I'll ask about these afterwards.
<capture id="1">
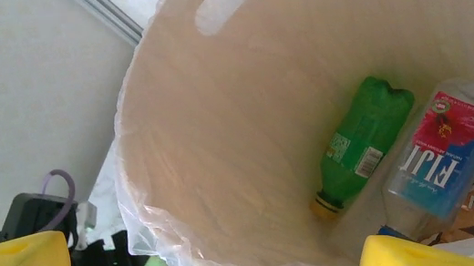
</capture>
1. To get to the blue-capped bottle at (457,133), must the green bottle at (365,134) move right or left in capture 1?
right
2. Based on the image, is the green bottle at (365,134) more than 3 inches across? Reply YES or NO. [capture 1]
NO
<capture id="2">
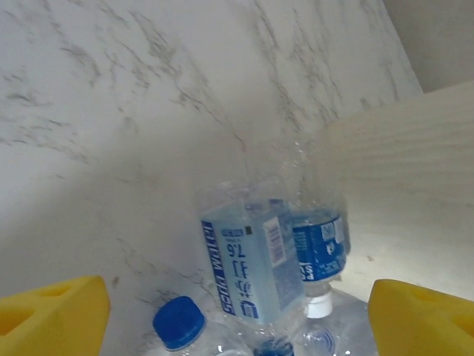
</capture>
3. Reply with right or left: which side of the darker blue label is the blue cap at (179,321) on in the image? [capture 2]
left
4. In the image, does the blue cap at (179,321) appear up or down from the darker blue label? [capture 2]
down
